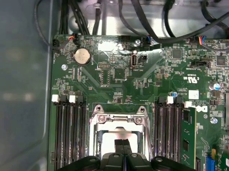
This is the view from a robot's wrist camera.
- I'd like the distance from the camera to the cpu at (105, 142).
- 17.0 centimetres
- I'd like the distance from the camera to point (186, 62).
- 18.4 centimetres
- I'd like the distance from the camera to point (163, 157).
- 10.6 centimetres
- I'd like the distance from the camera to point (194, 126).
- 14.9 centimetres
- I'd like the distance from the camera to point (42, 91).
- 16.8 centimetres
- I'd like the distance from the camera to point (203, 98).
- 18.2 centimetres
